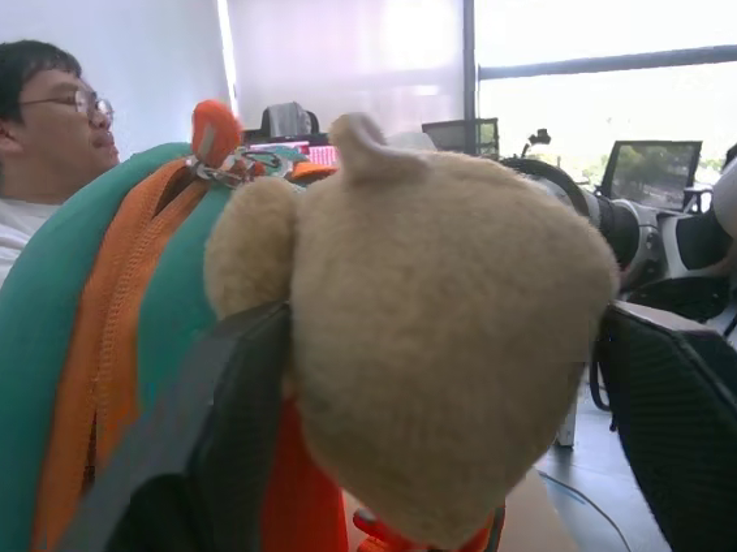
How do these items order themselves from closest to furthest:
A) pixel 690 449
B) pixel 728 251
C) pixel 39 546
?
pixel 690 449
pixel 39 546
pixel 728 251

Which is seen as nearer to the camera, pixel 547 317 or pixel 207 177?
pixel 547 317

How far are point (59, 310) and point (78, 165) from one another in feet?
2.86

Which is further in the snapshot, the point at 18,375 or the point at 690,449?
the point at 18,375

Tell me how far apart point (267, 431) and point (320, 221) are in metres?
0.04

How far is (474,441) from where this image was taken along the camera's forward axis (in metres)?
0.09

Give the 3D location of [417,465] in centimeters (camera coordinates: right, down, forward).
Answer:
(0.8, 3.3, 8.8)

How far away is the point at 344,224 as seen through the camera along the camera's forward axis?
9.7cm

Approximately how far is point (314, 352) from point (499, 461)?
0.123ft

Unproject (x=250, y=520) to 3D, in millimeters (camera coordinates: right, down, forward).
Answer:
(-17, 35, 74)

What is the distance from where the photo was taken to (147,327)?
11.2 centimetres

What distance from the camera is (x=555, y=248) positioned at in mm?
91

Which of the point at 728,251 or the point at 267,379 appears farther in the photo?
the point at 728,251

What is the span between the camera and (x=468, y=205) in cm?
9.2

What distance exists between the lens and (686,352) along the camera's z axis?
0.07 meters

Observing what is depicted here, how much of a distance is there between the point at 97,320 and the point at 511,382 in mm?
90

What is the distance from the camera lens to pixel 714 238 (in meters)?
0.33

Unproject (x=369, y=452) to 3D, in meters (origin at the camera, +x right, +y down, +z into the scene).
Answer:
(0.000, 0.031, 0.090)

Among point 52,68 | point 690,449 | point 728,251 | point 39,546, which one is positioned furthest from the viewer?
point 52,68

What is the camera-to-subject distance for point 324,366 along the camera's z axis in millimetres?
90

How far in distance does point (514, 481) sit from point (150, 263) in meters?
0.09

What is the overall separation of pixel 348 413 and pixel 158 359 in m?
0.05

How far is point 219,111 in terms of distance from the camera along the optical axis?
0.14 metres
